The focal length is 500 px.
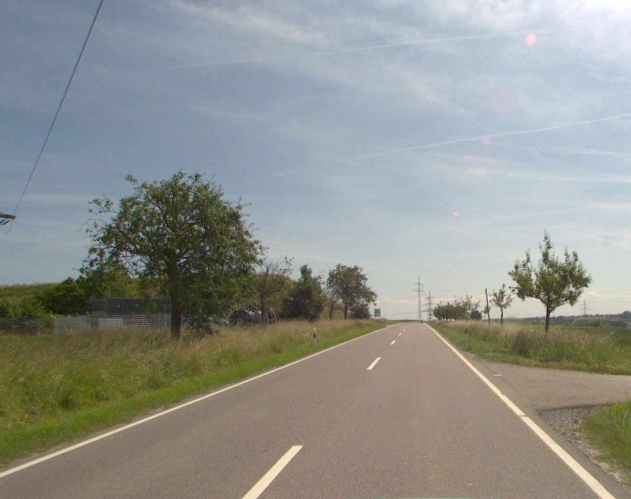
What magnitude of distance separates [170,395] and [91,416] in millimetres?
2258

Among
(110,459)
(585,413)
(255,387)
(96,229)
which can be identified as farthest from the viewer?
(96,229)

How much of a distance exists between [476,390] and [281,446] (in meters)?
5.05

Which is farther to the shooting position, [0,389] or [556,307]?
[556,307]

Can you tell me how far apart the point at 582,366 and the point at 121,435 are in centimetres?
1225

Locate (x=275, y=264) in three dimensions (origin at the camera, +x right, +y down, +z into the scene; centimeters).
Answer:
(-216, 95, 3086)

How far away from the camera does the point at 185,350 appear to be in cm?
1476

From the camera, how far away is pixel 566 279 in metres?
18.4

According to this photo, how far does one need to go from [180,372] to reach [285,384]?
3770mm

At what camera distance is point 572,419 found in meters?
6.64

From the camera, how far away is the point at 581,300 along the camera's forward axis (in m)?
19.4

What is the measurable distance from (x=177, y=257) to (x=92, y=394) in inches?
308

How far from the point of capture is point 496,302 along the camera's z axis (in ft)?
96.2

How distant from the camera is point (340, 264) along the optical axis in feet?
211

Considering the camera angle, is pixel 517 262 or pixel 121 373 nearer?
pixel 121 373

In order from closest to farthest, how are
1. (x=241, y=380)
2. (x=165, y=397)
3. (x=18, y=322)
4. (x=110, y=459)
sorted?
(x=110, y=459)
(x=165, y=397)
(x=241, y=380)
(x=18, y=322)

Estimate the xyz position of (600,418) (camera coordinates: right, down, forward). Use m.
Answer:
(3.94, 2.30, 6.09)

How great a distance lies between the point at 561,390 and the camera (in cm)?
908

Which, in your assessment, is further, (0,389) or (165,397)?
(165,397)

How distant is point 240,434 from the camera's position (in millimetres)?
6741

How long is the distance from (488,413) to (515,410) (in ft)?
1.54

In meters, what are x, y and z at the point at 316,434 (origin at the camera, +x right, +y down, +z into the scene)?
(0.02, 2.39, 6.38)

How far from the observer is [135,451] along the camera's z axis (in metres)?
6.25
